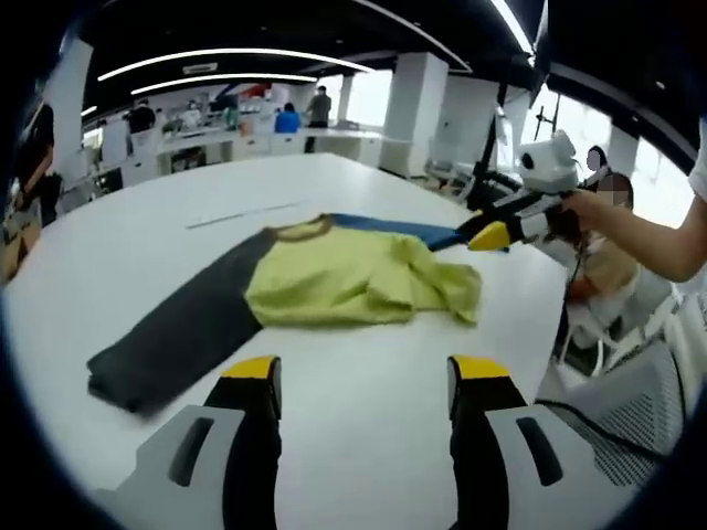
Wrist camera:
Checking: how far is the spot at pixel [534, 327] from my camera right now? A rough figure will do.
0.28 m
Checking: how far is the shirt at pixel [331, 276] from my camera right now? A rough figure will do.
0.29 m
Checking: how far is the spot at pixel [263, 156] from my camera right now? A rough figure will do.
2.04 m
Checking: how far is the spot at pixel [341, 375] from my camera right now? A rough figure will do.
0.20 m
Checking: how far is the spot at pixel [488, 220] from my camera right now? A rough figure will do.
0.27 m
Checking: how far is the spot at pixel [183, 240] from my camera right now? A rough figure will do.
0.34 m
